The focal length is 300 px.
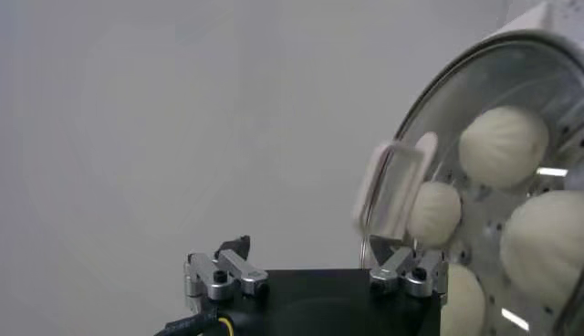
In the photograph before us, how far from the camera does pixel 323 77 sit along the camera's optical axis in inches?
22.68

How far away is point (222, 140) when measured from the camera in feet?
1.819

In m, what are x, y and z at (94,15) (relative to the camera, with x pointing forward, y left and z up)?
(0.550, 0.372, 0.287)

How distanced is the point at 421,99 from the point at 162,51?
0.467m

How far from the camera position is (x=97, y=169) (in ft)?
1.756

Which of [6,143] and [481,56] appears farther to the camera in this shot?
[6,143]

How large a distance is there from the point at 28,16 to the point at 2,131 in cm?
21.3

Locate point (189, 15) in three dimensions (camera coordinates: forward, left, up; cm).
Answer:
(56.2, 20.0, 29.4)

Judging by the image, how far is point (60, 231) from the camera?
20.58 inches

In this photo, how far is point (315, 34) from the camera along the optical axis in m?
0.578

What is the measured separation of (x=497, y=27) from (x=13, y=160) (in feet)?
3.141

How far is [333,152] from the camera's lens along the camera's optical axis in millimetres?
572

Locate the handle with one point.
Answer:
(397, 188)

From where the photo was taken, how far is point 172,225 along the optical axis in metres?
0.539

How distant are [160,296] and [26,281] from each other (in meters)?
0.223

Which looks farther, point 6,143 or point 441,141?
point 6,143

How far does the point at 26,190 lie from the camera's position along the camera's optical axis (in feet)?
1.714
